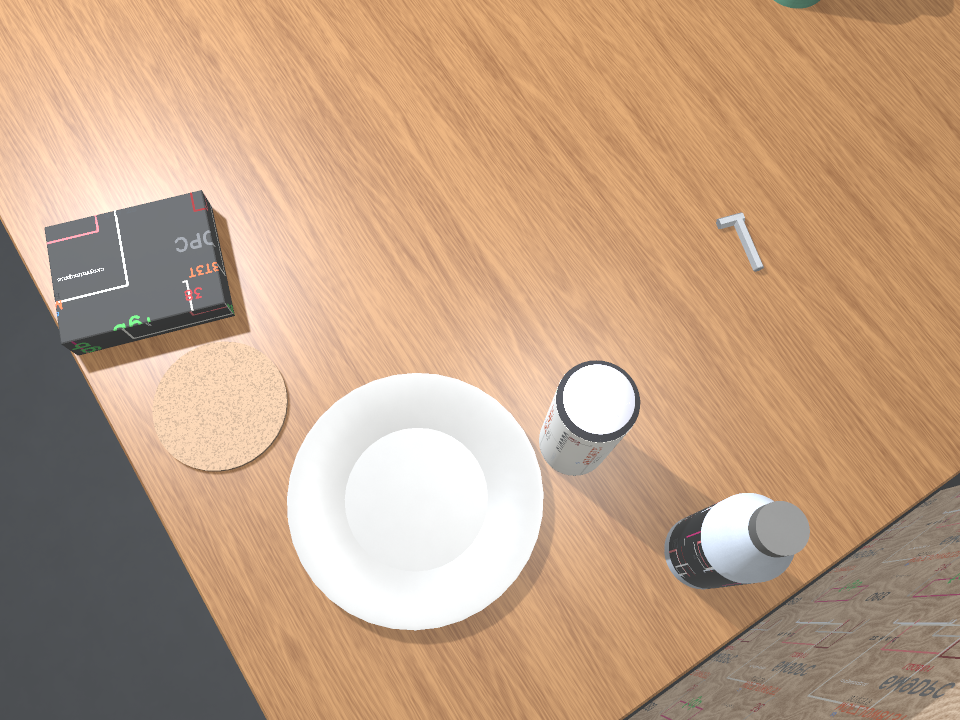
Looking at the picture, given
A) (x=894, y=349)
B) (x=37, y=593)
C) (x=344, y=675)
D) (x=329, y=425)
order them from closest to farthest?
(x=344, y=675)
(x=329, y=425)
(x=894, y=349)
(x=37, y=593)

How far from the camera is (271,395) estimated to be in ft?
2.130

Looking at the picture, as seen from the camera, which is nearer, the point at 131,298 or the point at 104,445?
the point at 131,298

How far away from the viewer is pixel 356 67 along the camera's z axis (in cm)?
74.5

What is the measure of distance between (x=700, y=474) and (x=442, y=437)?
200 mm

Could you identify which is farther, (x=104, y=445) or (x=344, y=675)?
(x=104, y=445)

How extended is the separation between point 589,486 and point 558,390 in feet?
0.465

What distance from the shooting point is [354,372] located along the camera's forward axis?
660mm

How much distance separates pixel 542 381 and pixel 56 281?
1.267ft

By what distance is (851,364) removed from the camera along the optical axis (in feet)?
2.195

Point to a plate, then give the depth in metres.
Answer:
(415, 501), 0.627 metres

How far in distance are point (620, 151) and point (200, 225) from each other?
358mm

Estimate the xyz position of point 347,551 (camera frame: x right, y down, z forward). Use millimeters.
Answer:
(-97, 140, 611)

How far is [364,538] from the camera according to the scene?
0.618 m

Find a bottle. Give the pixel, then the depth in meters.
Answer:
(736, 542), 0.487 meters

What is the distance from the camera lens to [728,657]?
142.2 cm

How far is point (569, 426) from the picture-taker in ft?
1.692

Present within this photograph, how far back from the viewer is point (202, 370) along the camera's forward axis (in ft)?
2.147

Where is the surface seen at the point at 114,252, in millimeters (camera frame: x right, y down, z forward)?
(-287, -84, 654)
